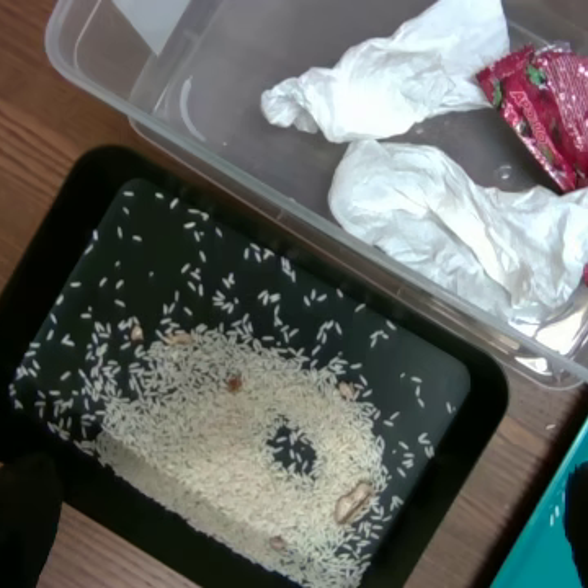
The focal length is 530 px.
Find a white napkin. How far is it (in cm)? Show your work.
Location: (399, 80)
Edges: (266, 116), (507, 39)
Size in the image = √((507 - 266)² + (116 - 39)²) = 253 px
Actual size ≈ 14.6 cm
Distance = focal length · actual size / size in the image = 530 · 14.6 / 253 = 30.6 cm
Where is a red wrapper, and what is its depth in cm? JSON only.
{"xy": [539, 87], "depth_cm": 28.1}
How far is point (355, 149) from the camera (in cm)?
29.4
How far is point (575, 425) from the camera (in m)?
0.315
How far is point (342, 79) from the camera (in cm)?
29.1
